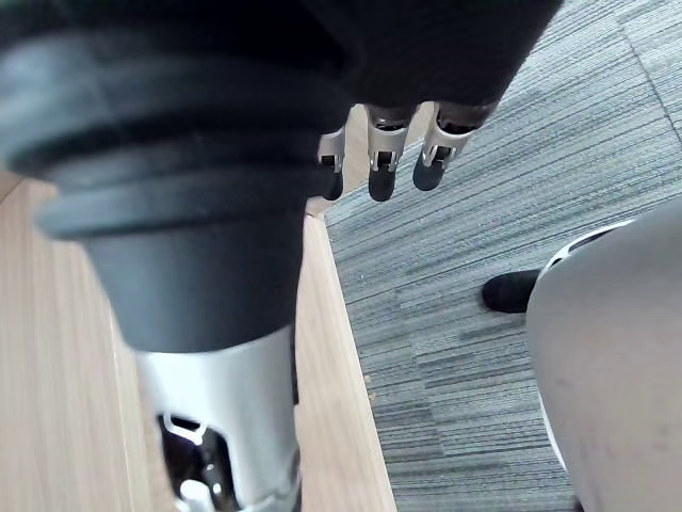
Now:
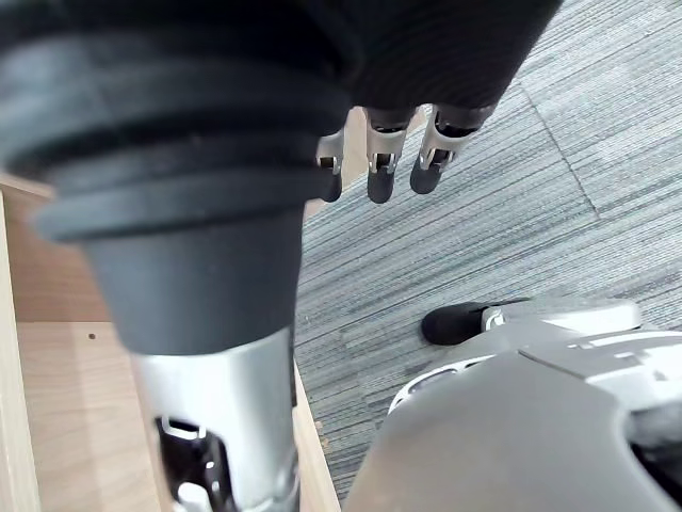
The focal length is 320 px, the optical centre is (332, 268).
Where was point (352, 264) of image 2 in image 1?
[412, 224]
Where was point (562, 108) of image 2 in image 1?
[669, 58]
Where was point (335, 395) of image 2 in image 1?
[385, 352]
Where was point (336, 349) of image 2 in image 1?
[389, 308]
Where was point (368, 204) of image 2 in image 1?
hidden
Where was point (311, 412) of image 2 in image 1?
[361, 366]
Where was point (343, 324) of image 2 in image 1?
[399, 285]
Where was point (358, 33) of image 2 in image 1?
on the gripper
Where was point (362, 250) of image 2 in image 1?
[425, 210]
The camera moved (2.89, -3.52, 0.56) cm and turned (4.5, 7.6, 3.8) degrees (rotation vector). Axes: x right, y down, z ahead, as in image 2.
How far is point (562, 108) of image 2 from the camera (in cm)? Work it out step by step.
Same point in image 1: (669, 58)
Lens distortion: too large to triangulate
Estimated depth: about 55.0 cm
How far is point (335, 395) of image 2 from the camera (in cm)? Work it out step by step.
Same point in image 1: (385, 352)
Lens distortion: small
Corrected for the turn = (385, 352) rotated by (-4.5, -7.6, -3.8) degrees = (349, 376)
Parallax in y = 376 - 395 = -19 px
Pixels from centre = 376 - 268 = 108 px
Depth = (focal length * move down - pixels from centre * move ahead) / parallax = (320 * (-3.52) - 108 * 0.56) / (-19) = (-1126.4 - 60.48) / (-19) = -1186.88 / (-19) = 62.5 cm
